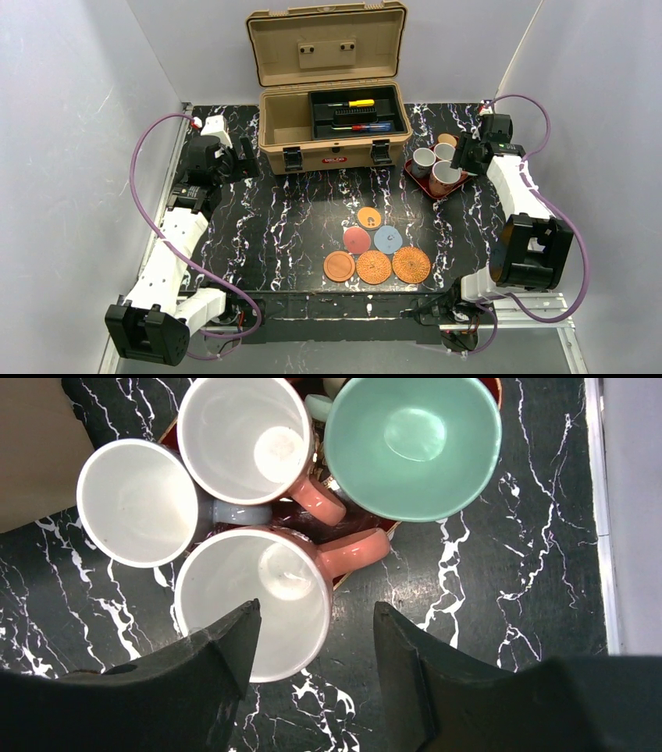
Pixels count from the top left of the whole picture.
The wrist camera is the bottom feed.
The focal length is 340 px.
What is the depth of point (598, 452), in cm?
23.8
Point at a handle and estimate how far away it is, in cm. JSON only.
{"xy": [356, 549], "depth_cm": 18.4}
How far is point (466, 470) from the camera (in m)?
0.204
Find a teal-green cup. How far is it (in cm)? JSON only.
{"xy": [414, 444], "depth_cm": 23.7}
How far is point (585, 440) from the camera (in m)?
0.237
